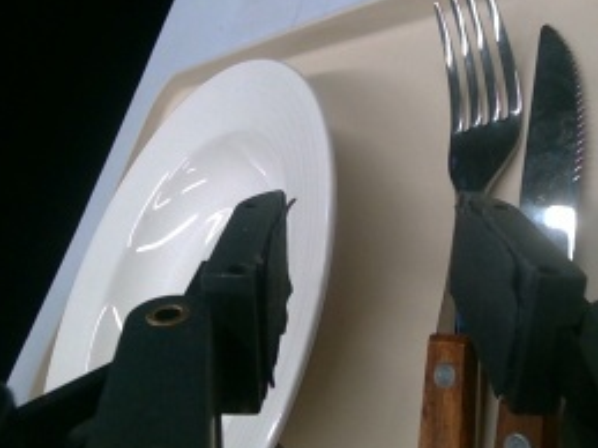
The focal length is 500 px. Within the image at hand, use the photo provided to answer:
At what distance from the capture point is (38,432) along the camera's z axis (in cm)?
6.3

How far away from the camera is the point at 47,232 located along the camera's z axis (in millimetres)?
951

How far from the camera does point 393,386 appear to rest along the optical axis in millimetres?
142

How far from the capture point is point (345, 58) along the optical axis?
22.3 cm

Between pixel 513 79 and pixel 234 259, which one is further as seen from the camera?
pixel 513 79

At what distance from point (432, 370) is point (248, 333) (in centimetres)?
6.3

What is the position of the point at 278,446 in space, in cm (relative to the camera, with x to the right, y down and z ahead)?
(-0.7, 7.5, 17.0)

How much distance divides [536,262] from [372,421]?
0.090m

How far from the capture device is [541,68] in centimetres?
13.7

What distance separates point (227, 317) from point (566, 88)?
10.9cm

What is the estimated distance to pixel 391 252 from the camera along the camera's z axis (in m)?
0.161

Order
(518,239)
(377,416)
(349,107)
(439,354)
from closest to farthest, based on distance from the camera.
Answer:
(518,239)
(439,354)
(377,416)
(349,107)

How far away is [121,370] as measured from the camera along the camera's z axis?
6.2 cm

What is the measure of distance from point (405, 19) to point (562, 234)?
0.115 meters

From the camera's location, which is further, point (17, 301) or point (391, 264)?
point (17, 301)

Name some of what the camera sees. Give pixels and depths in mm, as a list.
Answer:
- plate (190, 211): 265 mm
- fork (472, 72): 154 mm

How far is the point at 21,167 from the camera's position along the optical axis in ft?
3.039

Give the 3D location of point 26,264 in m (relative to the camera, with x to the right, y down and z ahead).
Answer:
(-0.490, 0.073, 0.937)
